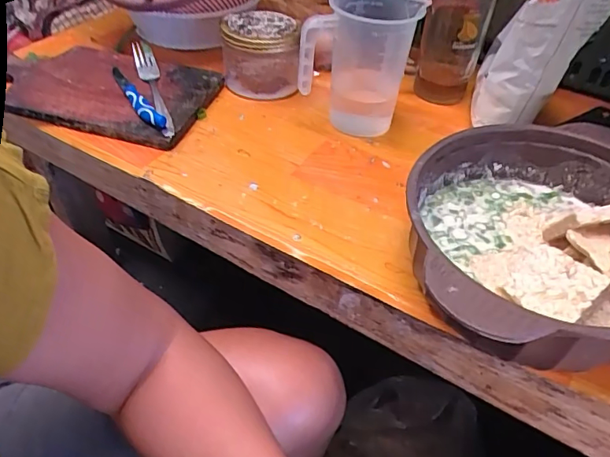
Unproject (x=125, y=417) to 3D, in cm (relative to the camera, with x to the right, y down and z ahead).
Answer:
(-12.8, 13.5, 35.3)

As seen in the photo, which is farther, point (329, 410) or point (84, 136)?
point (84, 136)

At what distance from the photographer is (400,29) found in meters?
0.468

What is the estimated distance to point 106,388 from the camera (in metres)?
0.346

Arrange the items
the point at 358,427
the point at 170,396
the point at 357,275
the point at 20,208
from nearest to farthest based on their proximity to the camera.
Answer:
1. the point at 20,208
2. the point at 170,396
3. the point at 357,275
4. the point at 358,427

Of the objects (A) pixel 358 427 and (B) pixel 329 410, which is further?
(A) pixel 358 427

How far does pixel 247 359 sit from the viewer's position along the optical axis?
442mm

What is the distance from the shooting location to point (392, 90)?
0.602 metres

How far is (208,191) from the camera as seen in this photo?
0.477 meters

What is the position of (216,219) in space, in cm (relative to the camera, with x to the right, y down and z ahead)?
(-8.3, -0.9, 46.3)

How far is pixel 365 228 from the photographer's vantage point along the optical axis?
0.443 metres

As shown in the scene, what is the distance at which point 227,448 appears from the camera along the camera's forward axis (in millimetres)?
331

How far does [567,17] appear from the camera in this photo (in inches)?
17.08

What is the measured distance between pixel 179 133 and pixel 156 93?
0.077 metres

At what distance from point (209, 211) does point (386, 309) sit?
18.6 cm

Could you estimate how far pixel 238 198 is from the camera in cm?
47.0

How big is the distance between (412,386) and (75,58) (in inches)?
26.23

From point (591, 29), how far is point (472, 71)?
0.165 metres

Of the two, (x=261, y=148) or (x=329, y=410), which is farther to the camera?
(x=261, y=148)

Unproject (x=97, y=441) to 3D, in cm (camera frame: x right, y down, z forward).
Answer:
(-17.7, 18.1, 42.1)

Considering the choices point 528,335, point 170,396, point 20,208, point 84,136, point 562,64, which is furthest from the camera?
point 84,136

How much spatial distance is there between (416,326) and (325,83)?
380 millimetres

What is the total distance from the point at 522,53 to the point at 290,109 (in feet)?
0.861
